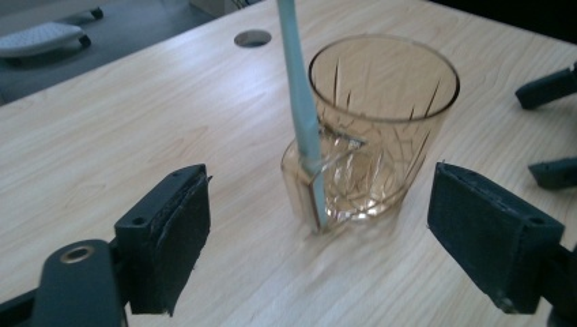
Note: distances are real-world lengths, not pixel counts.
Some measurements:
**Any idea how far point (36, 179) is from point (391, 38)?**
29.8 cm

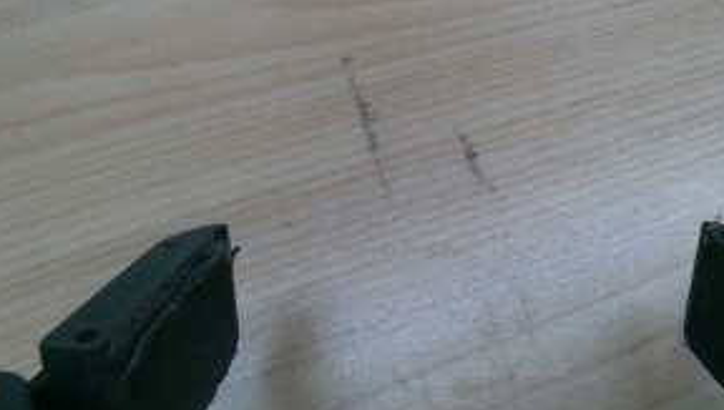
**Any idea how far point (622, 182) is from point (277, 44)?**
9.4 cm

